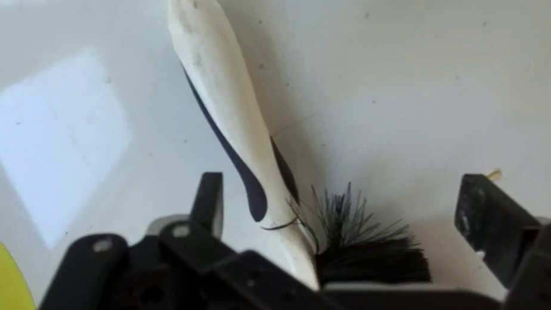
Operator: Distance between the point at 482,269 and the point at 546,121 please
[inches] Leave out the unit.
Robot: 3.5
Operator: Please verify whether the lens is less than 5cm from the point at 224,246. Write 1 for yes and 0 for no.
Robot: 0
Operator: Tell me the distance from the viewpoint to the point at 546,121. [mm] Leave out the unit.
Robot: 218
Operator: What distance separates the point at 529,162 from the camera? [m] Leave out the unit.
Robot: 0.227
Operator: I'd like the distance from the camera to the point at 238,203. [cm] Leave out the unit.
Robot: 23.6
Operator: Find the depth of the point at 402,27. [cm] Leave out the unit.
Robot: 19.8
